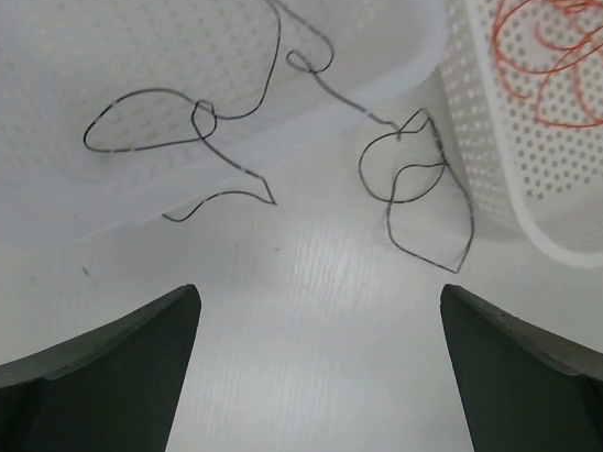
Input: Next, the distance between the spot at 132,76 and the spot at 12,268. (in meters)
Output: The 3D distance between the spot at 132,76 and the spot at 12,268 comes to 0.153 m.
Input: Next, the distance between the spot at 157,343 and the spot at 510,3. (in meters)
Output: The 3D distance between the spot at 157,343 and the spot at 510,3 comes to 0.396 m.
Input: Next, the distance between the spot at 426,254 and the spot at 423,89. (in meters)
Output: The 3D distance between the spot at 426,254 and the spot at 423,89 comes to 0.136 m.
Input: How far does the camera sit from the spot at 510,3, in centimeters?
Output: Looking through the camera, the spot at 510,3 is about 36.3 cm away.
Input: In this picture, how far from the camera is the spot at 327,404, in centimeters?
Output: From the viewpoint of this photo, the spot at 327,404 is 34.5 cm away.
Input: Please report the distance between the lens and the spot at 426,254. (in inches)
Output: The distance between the lens and the spot at 426,254 is 14.1 in.
